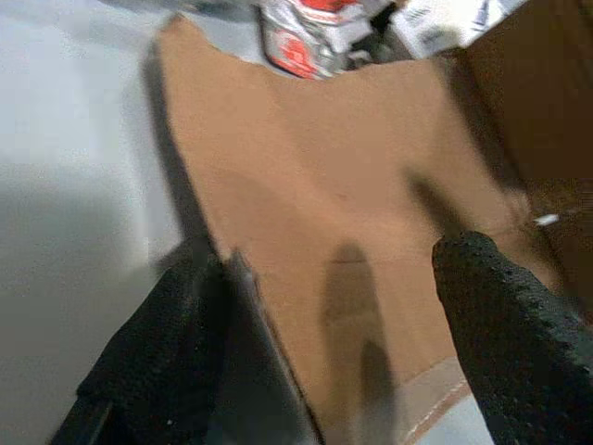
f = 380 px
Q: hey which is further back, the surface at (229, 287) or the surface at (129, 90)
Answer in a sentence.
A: The surface at (129, 90) is the more distant one.
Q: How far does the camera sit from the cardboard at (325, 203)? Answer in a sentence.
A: The cardboard at (325, 203) sits about 12.8 cm away.
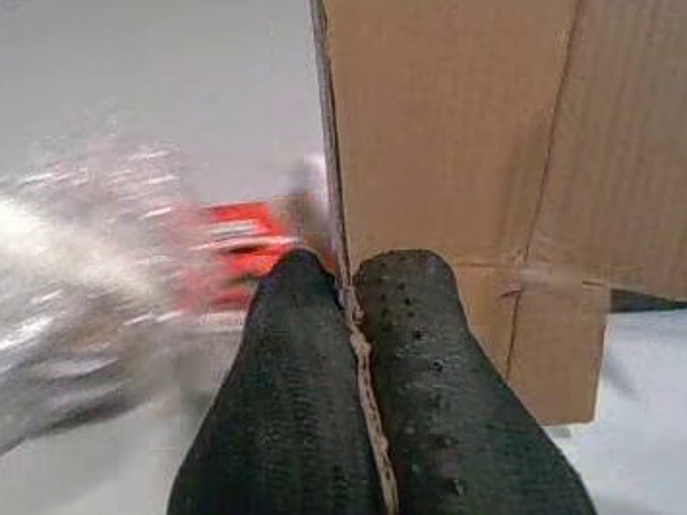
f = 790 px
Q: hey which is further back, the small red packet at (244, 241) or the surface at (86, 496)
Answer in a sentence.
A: The small red packet at (244, 241) is the more distant one.
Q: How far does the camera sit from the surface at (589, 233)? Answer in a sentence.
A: The surface at (589, 233) sits about 21.5 cm away.
